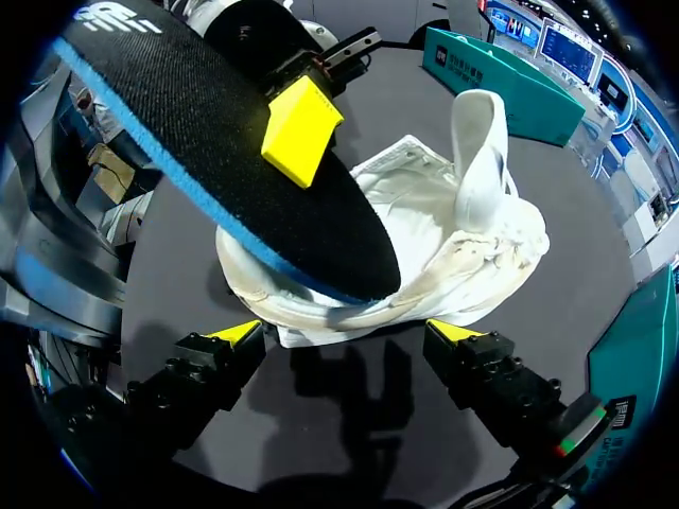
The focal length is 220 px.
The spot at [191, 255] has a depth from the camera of 22.0 centimeters.
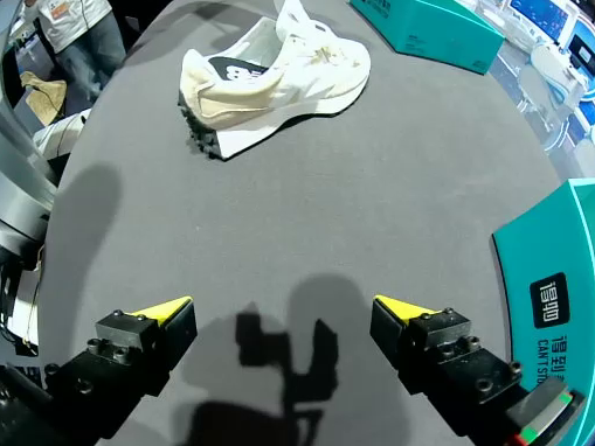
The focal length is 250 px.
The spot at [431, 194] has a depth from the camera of 27.0 centimeters.
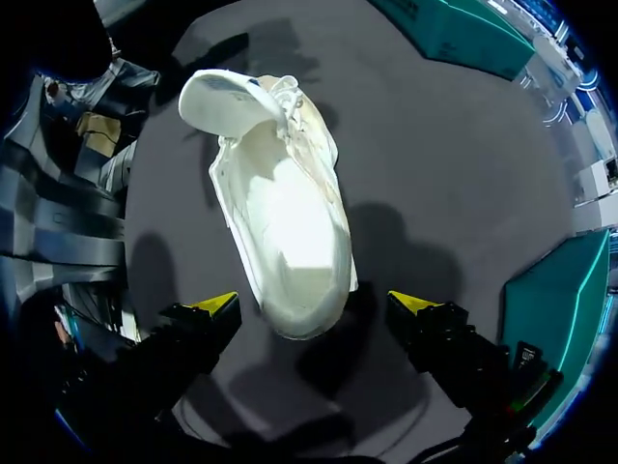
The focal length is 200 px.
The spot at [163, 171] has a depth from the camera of 26.8 centimeters.
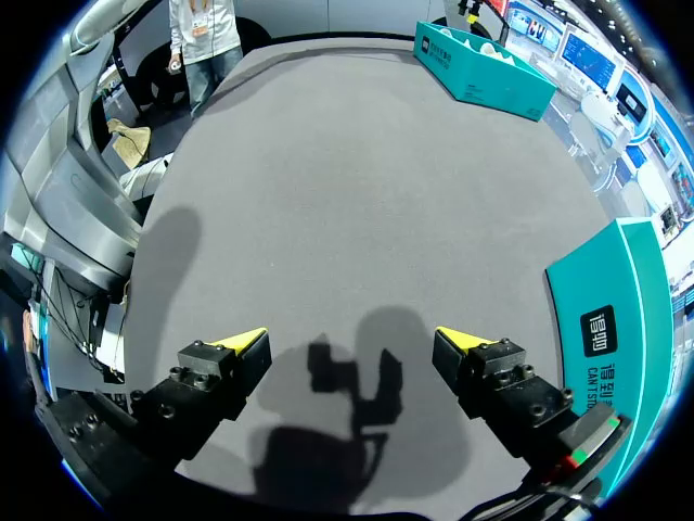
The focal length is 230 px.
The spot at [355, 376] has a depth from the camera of 19.6 centimeters.
